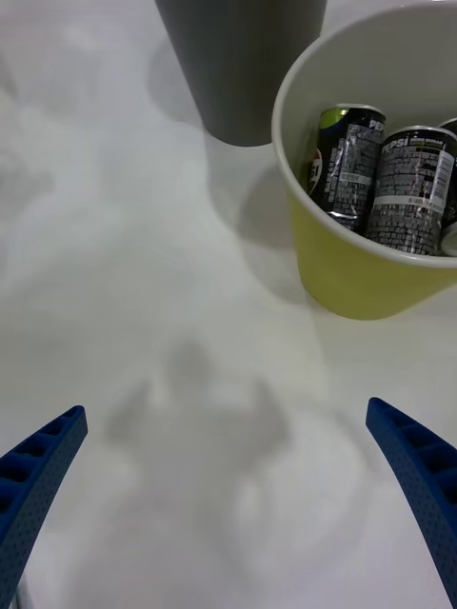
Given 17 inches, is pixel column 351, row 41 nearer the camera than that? Yes
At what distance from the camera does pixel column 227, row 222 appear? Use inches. 19.4 inches
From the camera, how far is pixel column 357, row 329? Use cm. 43.0 centimetres
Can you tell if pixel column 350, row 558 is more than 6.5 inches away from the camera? Yes
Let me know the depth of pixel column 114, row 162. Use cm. 54.8 centimetres
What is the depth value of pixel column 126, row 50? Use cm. 60.9 centimetres
